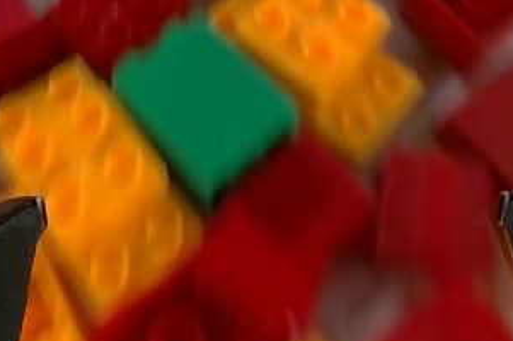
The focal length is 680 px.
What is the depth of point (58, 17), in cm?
18.2
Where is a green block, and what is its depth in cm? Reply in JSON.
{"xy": [205, 108], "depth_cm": 16.1}
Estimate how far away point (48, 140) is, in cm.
15.9
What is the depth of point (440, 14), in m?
0.185
